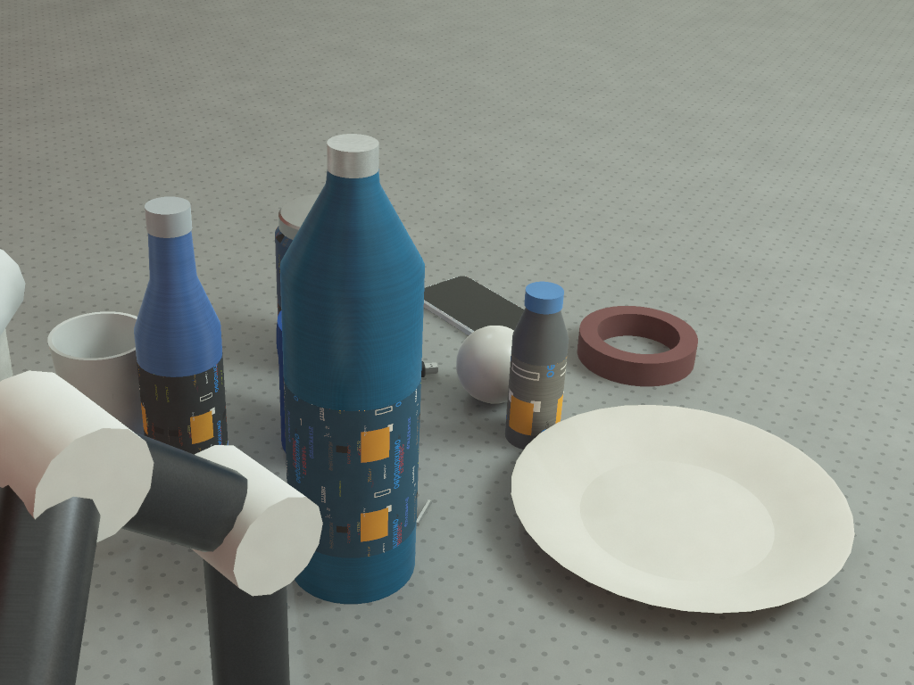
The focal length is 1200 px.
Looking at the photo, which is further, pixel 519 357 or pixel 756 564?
pixel 519 357

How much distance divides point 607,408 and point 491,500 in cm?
14.2

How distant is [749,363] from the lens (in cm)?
111.6

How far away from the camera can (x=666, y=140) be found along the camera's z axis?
1.634m

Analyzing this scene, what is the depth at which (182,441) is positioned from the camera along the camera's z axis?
862mm

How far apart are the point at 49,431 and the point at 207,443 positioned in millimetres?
405

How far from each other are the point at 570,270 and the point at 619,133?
0.447 m

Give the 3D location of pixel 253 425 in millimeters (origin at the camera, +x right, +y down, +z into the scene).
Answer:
(-168, 69, 991)

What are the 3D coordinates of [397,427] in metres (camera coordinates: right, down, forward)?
(-0.037, 0.053, 0.754)

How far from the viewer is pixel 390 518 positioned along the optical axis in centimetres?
78.6

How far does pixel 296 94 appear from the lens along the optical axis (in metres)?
1.733

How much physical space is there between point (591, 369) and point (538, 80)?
86.4 cm

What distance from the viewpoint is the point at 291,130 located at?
1604 millimetres

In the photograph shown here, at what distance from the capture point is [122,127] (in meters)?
1.585

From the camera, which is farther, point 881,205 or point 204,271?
point 881,205

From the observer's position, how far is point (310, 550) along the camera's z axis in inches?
23.33

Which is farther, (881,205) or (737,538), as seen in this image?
(881,205)
